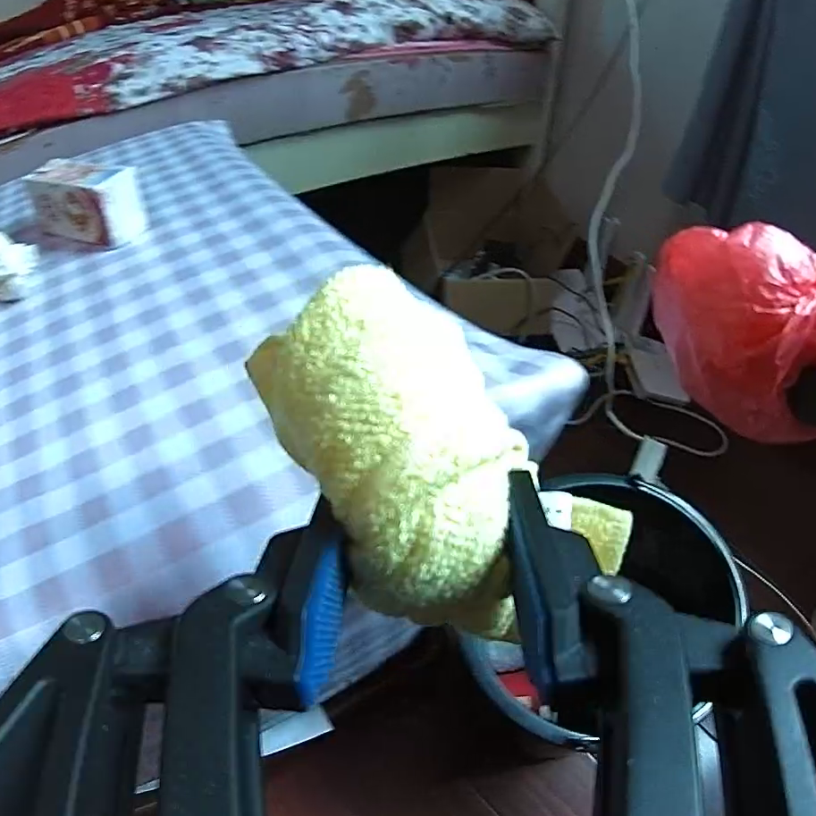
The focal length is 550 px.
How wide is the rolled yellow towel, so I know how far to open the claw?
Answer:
About 0.039 metres
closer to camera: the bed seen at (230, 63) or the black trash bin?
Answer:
The black trash bin
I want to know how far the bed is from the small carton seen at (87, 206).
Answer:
About 0.400 metres
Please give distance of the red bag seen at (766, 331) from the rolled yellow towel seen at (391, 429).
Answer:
About 0.111 metres
